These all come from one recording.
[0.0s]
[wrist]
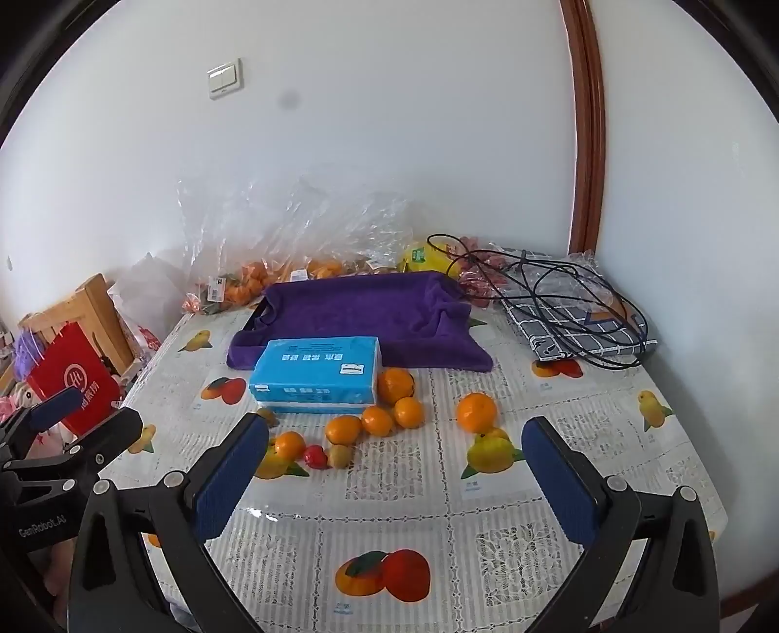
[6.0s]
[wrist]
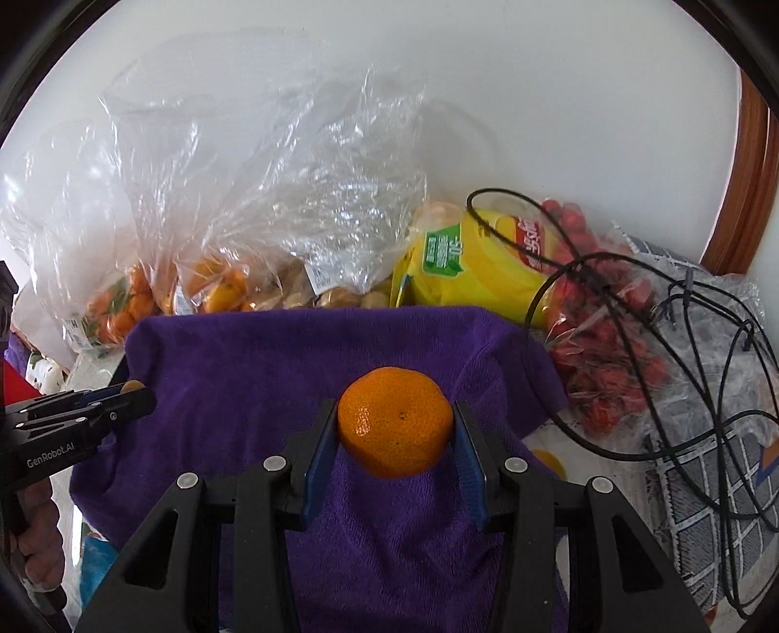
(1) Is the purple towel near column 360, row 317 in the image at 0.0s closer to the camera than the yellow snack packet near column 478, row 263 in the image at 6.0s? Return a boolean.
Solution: false
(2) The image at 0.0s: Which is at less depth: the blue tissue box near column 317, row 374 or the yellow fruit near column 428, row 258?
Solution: the blue tissue box
